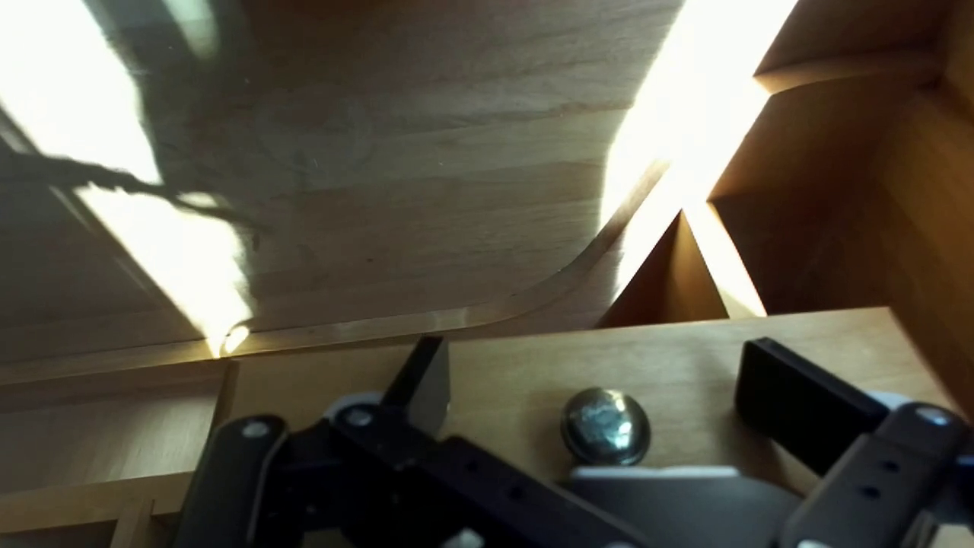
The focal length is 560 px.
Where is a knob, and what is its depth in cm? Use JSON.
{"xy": [606, 428], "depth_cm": 13.2}
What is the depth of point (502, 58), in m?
0.260
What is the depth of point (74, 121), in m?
0.265
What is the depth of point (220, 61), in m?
0.249
